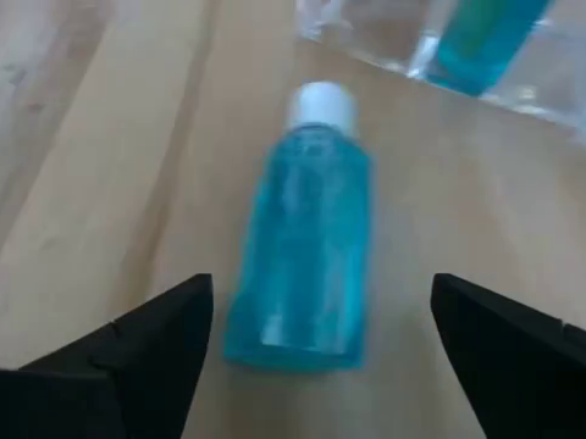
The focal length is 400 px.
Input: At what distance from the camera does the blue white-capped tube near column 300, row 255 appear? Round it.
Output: Approximately 4 inches.
